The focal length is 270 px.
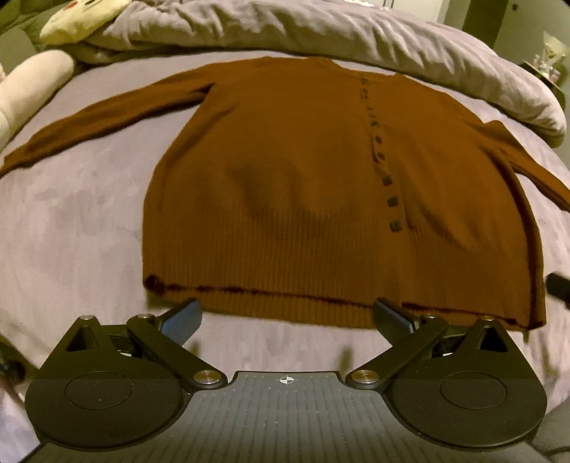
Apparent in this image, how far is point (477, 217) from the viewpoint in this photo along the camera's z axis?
231 millimetres

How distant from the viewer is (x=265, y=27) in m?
0.48

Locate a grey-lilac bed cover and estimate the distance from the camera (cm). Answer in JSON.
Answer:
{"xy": [71, 221], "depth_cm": 21.1}

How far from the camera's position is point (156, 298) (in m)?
0.19

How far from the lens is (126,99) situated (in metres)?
0.33

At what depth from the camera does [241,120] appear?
307 mm

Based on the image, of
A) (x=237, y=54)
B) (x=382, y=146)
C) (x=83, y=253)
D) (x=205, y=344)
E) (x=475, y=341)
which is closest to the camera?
(x=475, y=341)

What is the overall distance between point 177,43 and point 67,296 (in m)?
0.62

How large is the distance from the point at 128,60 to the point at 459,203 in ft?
2.56

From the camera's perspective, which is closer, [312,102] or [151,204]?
[151,204]

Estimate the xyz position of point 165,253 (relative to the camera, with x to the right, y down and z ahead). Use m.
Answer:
(-0.094, 0.014, 0.195)

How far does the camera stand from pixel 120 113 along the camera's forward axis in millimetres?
310

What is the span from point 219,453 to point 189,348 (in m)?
0.15

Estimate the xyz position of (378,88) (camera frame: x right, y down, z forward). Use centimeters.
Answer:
(16.9, -26.5, 41.1)

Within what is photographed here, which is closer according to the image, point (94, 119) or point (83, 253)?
point (83, 253)

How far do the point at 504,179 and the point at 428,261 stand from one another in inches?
9.59

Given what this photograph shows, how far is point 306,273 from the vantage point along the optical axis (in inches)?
7.88

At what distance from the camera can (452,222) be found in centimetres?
21.8
